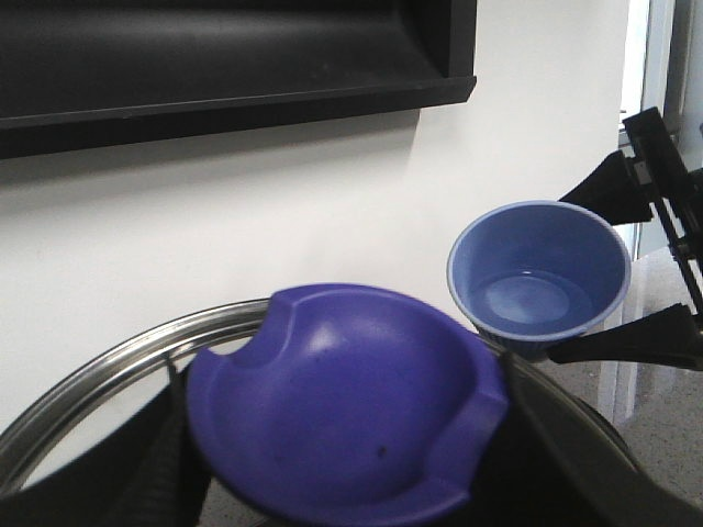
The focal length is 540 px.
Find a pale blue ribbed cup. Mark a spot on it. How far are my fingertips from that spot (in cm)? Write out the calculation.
Where the fingertips would meet: at (350, 395), depth ≈ 11.6 cm
Pale blue ribbed cup: at (538, 269), depth ≈ 32.4 cm
Forward = object depth − fingertip depth = 32.4 − 11.6 = 20.8 cm
Right of the fingertips ≈ 11.2 cm
Down from the fingertips ≈ -1.6 cm
Total distance = √(forward² + right² + down²) = √(20.8² + 11.2² + (-1.6)²) = 23.7 cm
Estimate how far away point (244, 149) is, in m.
0.453
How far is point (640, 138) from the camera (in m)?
0.295
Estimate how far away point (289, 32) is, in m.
0.419
